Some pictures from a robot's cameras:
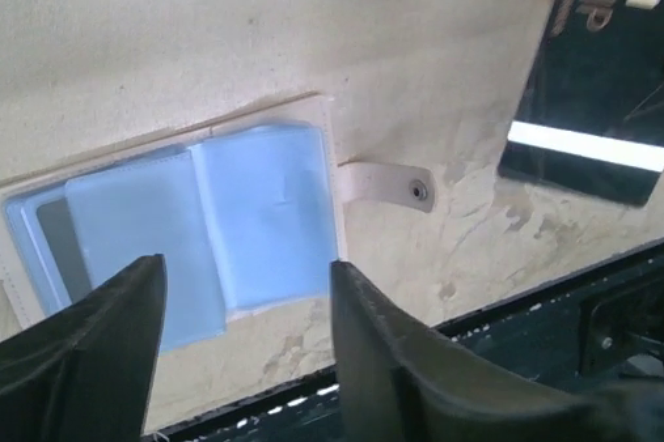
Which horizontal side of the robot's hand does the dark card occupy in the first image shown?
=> right
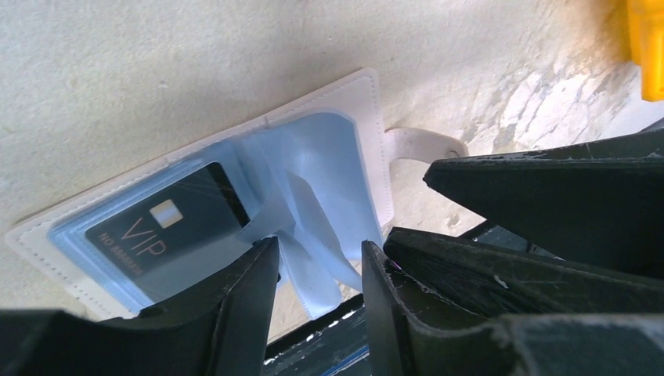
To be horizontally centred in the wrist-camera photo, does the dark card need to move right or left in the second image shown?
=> right
